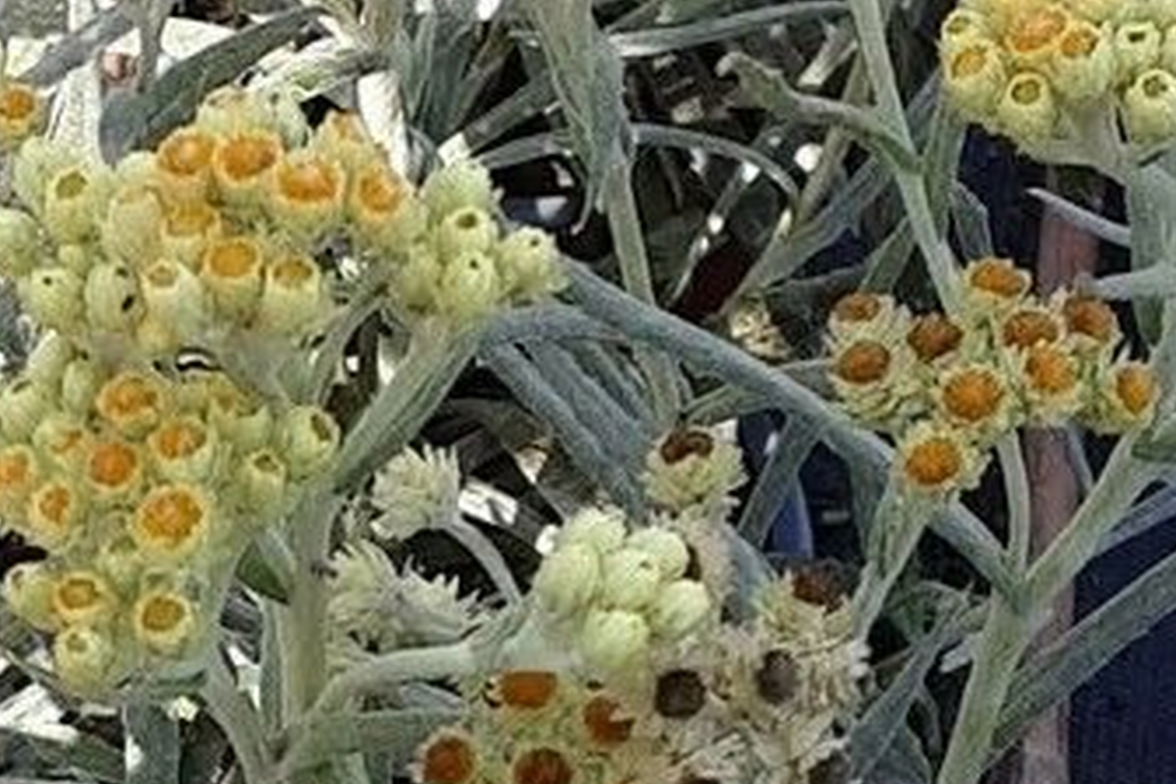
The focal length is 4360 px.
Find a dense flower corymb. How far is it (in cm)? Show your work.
Pixel: (981, 372)
Endpoints: (831, 379), (1153, 369)
Size in the image = sqrt((1153 - 831)**2 + (379 - 369)**2) = 322 px
True size ~ 4.0 cm
Depth = focal length * true size / size in the image = 4360 * 4.0 / 322 = 54.2 cm
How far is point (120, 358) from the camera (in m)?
0.467
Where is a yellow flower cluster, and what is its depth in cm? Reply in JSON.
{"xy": [250, 239], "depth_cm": 46.1}
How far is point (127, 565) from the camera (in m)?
0.458
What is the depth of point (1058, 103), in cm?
52.2
